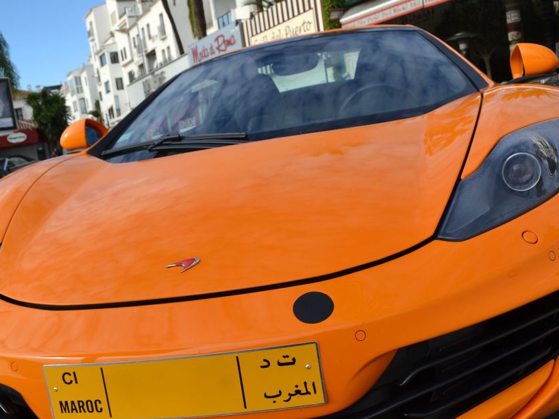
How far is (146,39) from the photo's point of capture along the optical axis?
53816mm

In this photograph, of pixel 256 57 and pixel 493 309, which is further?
pixel 256 57

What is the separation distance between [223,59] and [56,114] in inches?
2418

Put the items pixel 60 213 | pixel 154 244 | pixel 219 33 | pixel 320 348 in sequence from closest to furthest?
1. pixel 320 348
2. pixel 154 244
3. pixel 60 213
4. pixel 219 33

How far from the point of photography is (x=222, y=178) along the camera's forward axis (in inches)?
76.2

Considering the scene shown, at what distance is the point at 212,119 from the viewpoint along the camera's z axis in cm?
258

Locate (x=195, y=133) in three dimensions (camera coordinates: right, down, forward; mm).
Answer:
(-289, -261, 2532)

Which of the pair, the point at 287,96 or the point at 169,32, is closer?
the point at 287,96

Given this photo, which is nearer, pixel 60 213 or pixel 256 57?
pixel 60 213

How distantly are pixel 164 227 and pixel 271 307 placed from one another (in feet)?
1.44

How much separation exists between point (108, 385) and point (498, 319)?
778 millimetres

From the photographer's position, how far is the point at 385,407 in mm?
1382

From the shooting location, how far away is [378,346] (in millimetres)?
1341

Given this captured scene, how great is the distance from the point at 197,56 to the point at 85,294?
83.5ft

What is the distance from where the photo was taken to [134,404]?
1.41 metres

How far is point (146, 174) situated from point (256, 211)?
20.9 inches

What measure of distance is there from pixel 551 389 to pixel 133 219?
1.04m

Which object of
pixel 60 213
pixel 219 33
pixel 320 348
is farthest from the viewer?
pixel 219 33

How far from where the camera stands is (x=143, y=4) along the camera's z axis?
5900 cm

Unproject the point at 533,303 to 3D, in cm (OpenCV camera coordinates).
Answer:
(50, 19, 144)

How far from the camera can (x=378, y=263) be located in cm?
146

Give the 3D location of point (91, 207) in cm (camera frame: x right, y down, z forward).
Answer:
(-51, 0, 200)

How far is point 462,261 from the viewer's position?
1.42m
